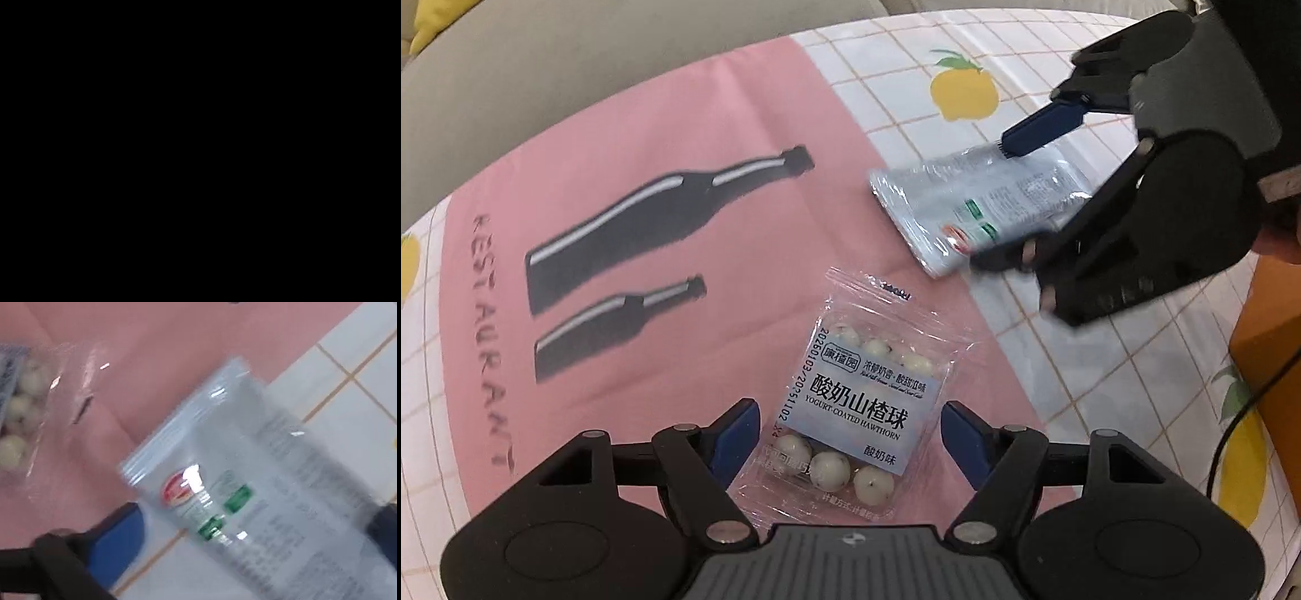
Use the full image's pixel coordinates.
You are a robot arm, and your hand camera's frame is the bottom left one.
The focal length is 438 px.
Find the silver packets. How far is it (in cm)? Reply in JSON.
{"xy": [269, 511], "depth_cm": 16.1}
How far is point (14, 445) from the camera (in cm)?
15.0
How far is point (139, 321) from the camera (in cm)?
18.2
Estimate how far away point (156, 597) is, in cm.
14.6
